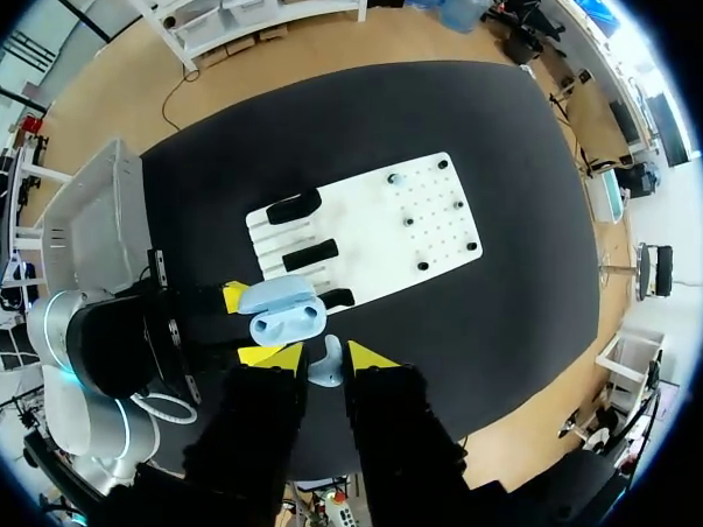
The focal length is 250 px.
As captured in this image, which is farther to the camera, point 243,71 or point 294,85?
point 243,71

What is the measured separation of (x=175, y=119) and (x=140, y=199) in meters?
1.225

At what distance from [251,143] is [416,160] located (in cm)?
23.6

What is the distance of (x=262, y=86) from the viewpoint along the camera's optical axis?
1.010m

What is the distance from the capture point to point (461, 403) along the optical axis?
33.9 centimetres

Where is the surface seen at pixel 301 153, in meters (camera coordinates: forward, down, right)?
(0.309, -0.151, -0.067)

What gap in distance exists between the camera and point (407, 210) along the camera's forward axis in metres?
0.313

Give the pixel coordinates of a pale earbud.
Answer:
(327, 363)

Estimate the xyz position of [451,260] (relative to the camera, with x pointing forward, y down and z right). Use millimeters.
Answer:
(319, -3, 137)

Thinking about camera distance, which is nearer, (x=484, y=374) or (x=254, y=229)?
(x=254, y=229)

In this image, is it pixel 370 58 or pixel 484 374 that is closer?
pixel 484 374

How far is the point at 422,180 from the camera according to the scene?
1.025 ft

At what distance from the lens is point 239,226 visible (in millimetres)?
308

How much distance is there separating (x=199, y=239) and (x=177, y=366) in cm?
21.3

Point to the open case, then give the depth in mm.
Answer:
(282, 311), 145 mm

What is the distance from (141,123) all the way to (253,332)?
179.4 centimetres

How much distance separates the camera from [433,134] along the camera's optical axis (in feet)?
1.044

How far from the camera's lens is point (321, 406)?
1.061ft

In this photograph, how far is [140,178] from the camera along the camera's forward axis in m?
0.282
